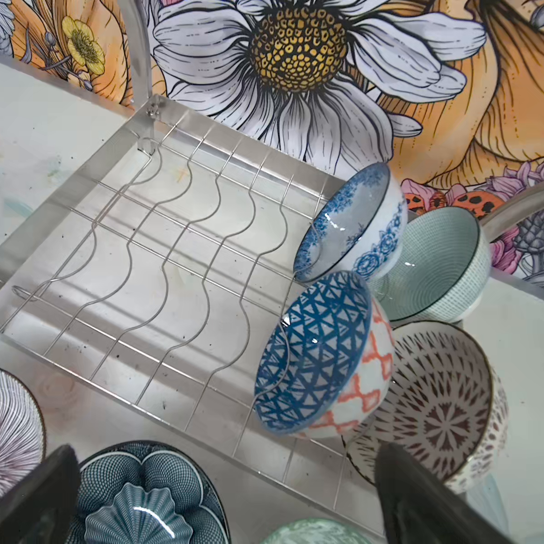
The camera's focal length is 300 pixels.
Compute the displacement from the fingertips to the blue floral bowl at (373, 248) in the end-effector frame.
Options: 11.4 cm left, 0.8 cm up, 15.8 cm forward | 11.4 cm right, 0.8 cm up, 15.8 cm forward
11.4 cm right, 0.8 cm up, 15.8 cm forward
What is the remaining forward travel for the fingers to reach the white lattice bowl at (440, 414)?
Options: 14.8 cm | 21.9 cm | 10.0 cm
10.0 cm
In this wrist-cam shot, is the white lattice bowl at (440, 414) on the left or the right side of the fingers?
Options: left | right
right
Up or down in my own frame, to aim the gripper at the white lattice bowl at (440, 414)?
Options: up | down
down
